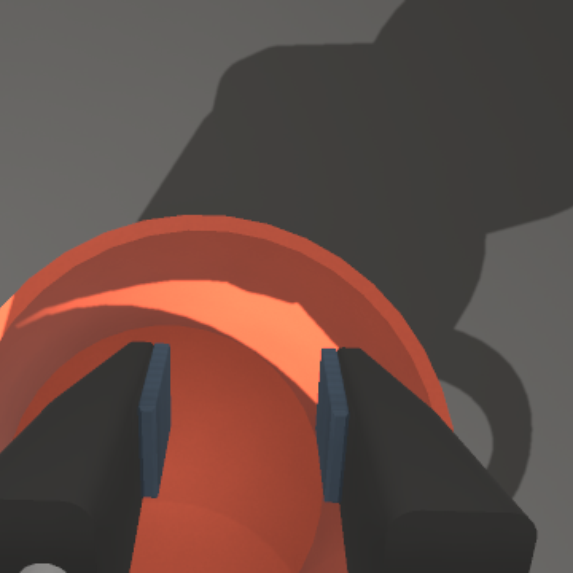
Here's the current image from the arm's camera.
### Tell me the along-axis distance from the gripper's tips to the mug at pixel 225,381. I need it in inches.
3.0 inches

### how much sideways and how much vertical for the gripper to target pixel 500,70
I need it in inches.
right 3.3 inches / up 1.0 inches

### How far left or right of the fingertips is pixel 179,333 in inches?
left 0.7 inches

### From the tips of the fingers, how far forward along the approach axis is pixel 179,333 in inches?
3.2 inches

